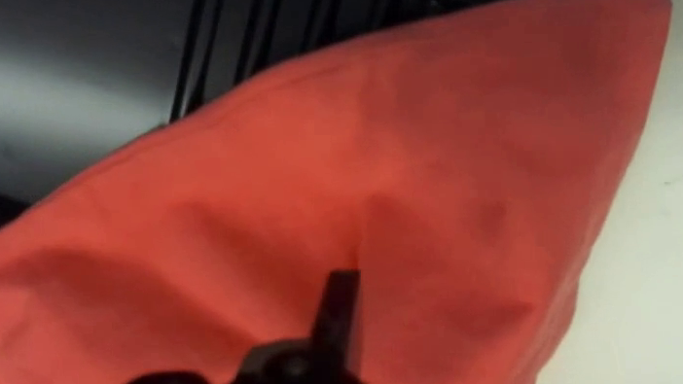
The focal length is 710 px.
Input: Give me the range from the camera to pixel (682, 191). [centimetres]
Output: about 21.9 centimetres
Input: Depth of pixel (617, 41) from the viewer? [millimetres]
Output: about 179 millimetres
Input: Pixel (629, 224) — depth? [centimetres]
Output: about 22.6 centimetres
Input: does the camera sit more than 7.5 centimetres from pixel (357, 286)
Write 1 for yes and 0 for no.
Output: 1
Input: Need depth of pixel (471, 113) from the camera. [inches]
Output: about 7.5 inches
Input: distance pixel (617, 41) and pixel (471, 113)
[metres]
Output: about 0.042 metres
